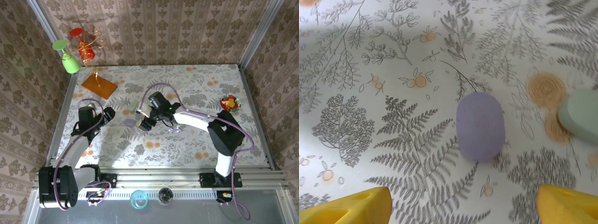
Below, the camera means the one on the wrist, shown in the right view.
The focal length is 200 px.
Query: Robot, is the mint-green pebble-shaped case at (595, 118) under 7 cm from your finger tips?
Result: no
Query: What side-to-side motion aligns the claw with the lilac pebble-shaped plastic charging case at (480, 126)?
Result: right by 1.5 cm
Query: How far must I push the gripper forward so the fingertips line up with the lilac pebble-shaped plastic charging case at (480, 126)?
Result: 7.6 cm
